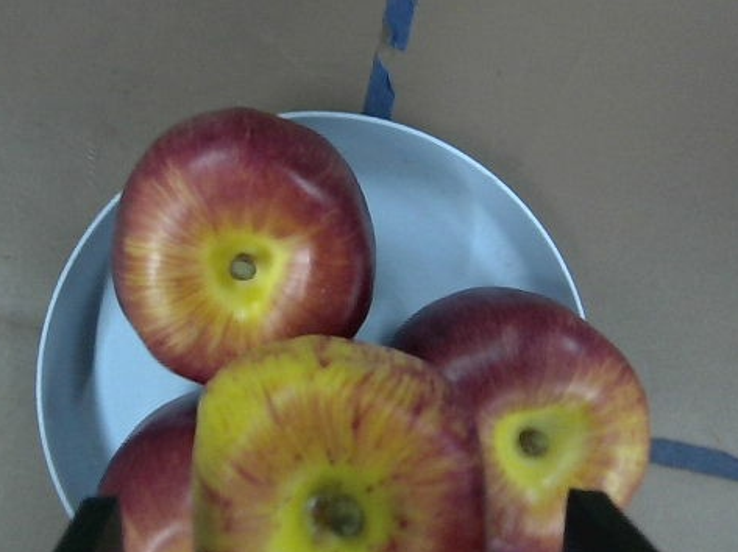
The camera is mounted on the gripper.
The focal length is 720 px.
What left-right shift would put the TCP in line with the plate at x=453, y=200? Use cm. right 4.3
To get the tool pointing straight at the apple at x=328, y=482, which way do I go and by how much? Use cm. left 0.4; up 2.0
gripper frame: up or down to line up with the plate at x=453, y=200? up
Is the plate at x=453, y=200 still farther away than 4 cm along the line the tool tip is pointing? Yes
